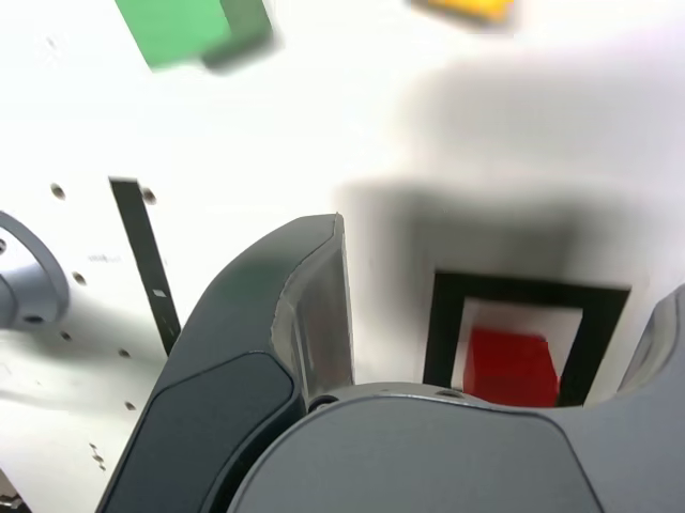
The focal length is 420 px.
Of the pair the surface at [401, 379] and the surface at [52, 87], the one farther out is the surface at [401, 379].
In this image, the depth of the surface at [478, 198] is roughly 0.202 m.
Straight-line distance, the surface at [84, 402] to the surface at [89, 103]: 0.281 m.
